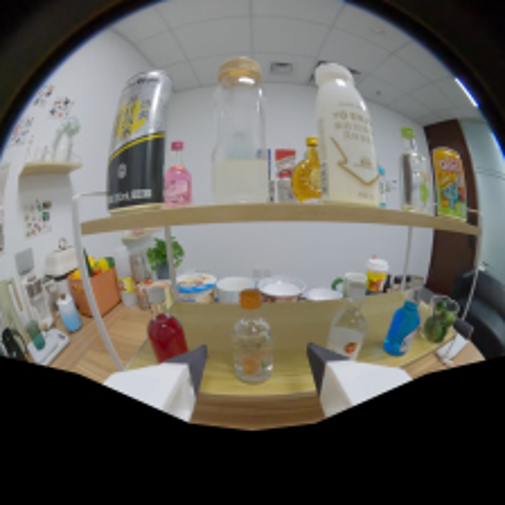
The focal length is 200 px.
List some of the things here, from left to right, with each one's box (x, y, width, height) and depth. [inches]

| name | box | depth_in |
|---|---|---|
| black and silver can | [108, 70, 63, 144] | 4.7 |
| red liquid bottle | [147, 286, 40, 77] | 6.4 |
| green potted plant | [147, 237, 38, 43] | 50.6 |
| pink bottle | [165, 142, 27, 65] | 9.1 |
| glass jar with lid | [212, 56, 56, 147] | 5.2 |
| clear bottle with orange cap | [232, 289, 41, 94] | 6.2 |
| yellow glass bottle | [291, 138, 29, 63] | 9.2 |
| clear bottle with white cap | [316, 63, 63, 144] | 4.7 |
| clear bottle with white cap | [327, 275, 40, 86] | 6.2 |
| blue plastic bottle | [383, 300, 36, 56] | 6.4 |

